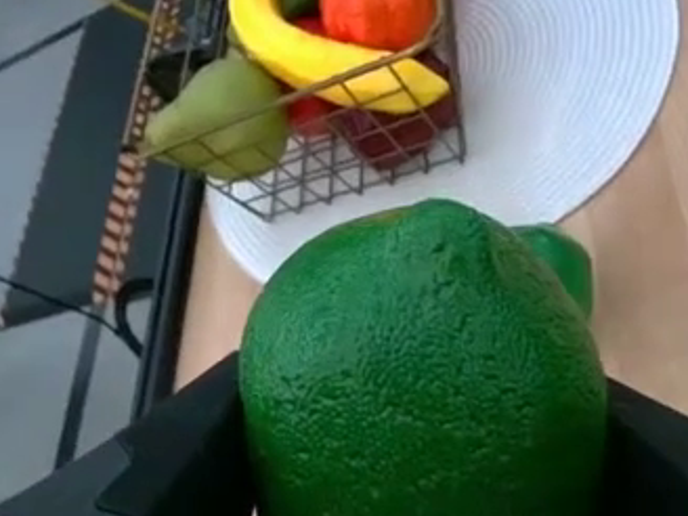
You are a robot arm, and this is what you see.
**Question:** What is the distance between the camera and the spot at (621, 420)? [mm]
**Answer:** 82 mm.

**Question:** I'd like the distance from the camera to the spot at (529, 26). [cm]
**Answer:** 47.8 cm.

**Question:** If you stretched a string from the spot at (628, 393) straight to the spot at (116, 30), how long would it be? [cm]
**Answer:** 296.8 cm.

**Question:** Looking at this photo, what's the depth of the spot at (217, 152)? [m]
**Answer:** 0.439 m.

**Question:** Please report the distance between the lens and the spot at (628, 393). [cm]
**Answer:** 9.0 cm.

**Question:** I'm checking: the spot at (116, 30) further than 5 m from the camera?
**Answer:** No.

